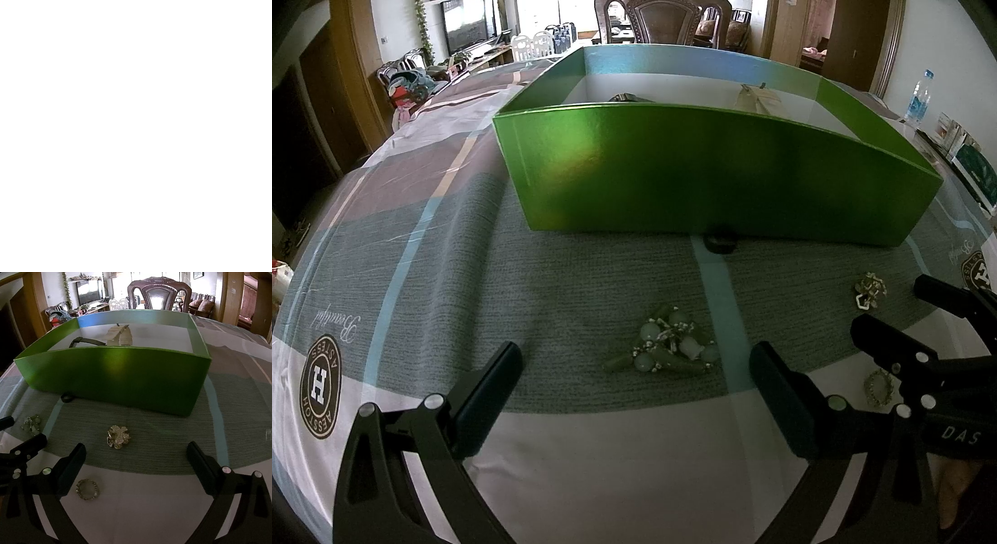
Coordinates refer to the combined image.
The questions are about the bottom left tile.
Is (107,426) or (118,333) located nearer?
(107,426)

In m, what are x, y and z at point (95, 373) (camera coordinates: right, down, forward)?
(-0.038, -0.033, 0.116)

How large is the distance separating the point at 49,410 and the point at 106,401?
91mm

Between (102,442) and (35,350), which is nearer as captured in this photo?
(102,442)

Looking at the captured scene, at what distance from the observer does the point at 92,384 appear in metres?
0.13

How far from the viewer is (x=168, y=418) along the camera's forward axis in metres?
0.14

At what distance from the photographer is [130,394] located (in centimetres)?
12.8

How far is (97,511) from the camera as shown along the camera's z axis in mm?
84

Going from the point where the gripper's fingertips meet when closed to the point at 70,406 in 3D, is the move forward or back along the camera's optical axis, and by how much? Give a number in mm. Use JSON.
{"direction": "forward", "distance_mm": 30}

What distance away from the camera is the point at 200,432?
12.5 cm

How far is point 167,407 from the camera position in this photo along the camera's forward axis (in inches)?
5.07

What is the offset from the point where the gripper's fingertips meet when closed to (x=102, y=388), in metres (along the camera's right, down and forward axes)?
(-0.038, -0.057, 0.003)

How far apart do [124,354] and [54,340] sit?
0.23m

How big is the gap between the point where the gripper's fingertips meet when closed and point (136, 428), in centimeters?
1.6

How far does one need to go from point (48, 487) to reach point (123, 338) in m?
0.23

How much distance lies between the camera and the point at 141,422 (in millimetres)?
138

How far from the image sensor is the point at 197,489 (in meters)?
0.09

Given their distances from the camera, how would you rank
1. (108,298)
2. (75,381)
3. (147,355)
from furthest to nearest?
(108,298) → (75,381) → (147,355)

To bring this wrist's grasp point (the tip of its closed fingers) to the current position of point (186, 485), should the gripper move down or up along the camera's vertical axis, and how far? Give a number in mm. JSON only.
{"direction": "down", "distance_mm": 33}

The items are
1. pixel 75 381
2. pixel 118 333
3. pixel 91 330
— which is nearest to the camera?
pixel 75 381

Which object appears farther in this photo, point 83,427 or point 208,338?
point 208,338

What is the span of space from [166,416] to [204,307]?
2.63 meters

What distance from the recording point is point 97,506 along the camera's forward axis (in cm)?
8.7

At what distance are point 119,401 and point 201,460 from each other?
10.3 centimetres

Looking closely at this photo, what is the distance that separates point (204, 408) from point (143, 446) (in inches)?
3.45

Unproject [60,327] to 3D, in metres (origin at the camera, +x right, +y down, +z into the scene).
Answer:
(-0.172, -0.182, 0.212)

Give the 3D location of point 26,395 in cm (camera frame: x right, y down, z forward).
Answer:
(-21.5, -2.4, 18.5)
